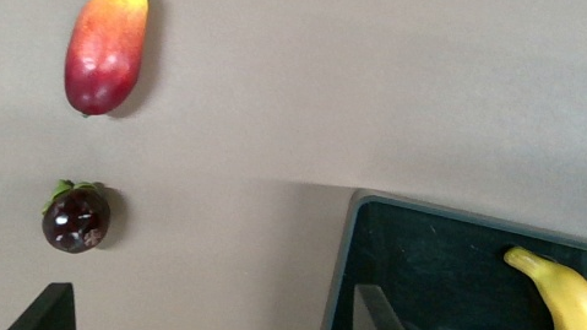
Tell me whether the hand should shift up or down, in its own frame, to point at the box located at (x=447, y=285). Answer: down
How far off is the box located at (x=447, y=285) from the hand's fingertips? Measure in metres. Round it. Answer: 0.33
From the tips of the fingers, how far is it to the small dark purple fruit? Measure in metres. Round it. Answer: 0.29
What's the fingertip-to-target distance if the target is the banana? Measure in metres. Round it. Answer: 0.36
